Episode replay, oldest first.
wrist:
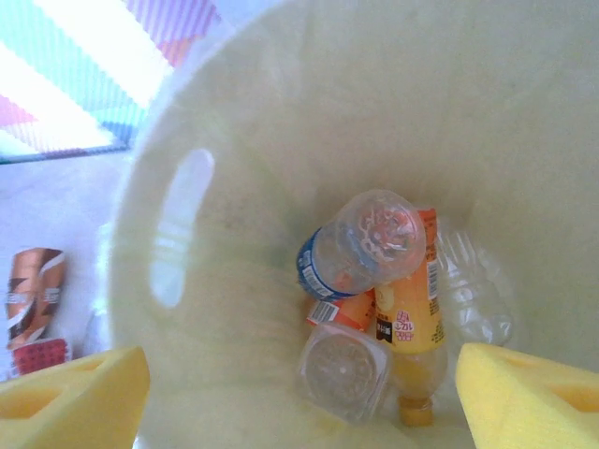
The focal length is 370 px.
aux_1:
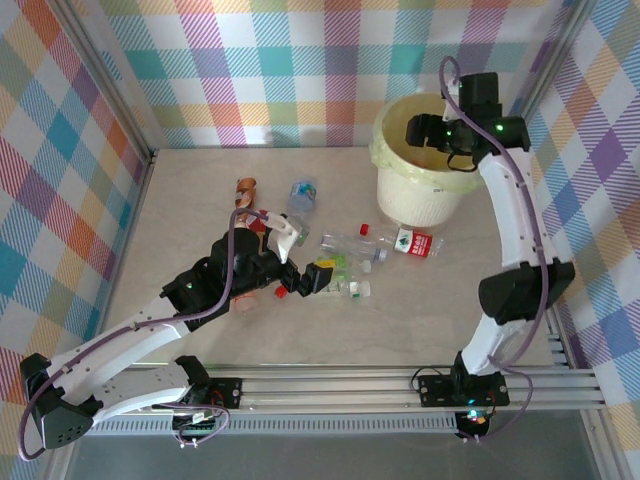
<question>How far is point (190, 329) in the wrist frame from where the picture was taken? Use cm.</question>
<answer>19 cm.</answer>
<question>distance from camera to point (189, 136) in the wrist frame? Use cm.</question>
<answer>19 cm.</answer>
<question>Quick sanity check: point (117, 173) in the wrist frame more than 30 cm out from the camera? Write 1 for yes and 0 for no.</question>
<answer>1</answer>
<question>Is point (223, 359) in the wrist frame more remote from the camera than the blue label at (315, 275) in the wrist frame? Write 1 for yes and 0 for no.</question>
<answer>0</answer>
